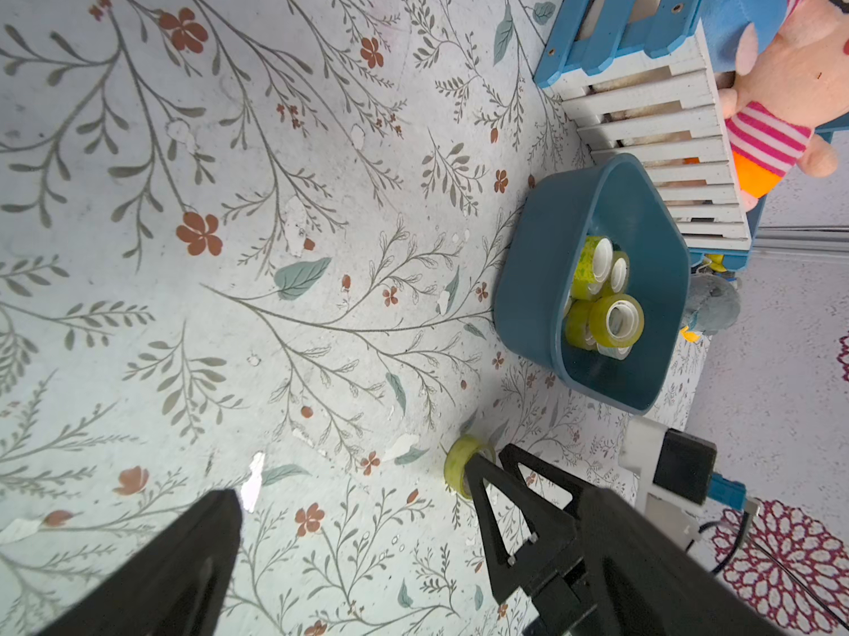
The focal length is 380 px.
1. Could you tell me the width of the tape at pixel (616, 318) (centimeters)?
5.2 cm.
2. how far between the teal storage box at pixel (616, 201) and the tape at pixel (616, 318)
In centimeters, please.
11.1 cm.
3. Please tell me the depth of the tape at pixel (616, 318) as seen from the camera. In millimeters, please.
381 mm.
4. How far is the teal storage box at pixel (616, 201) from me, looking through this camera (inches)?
13.5 in.
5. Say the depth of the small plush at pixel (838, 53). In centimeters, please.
29.6 cm.
